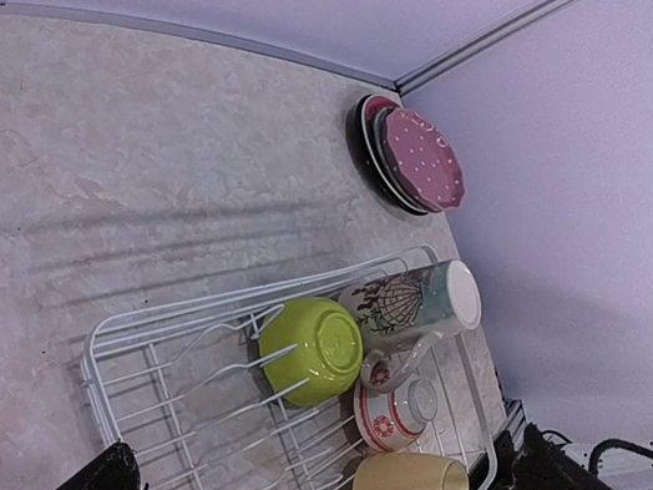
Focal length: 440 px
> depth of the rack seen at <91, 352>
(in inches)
11.7in
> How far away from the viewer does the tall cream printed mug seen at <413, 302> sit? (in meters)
0.429m
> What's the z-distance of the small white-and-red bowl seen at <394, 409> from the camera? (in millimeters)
446mm
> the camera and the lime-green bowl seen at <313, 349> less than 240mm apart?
nope
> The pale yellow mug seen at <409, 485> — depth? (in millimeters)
380mm
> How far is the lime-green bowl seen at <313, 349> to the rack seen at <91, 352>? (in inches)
7.5in
